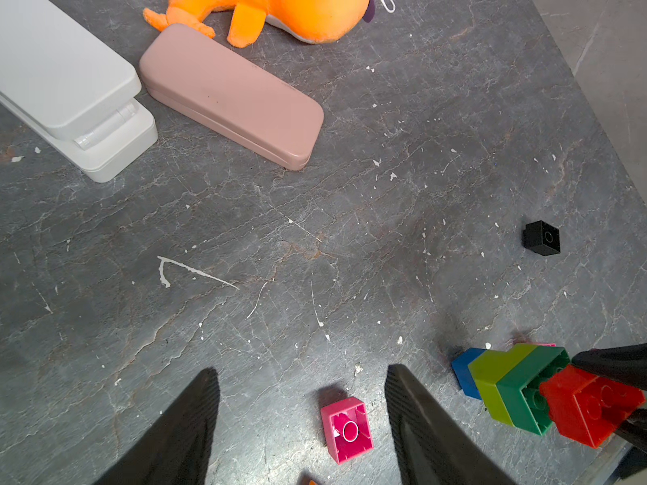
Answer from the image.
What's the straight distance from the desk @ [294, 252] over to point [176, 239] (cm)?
~10.2 centimetres

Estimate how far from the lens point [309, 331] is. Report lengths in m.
~0.241 metres

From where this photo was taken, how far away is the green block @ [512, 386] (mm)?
~217 millimetres

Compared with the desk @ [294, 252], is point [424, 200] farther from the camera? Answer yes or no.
Yes

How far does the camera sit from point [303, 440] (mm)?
~220 millimetres

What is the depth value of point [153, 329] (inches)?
~7.7 inches

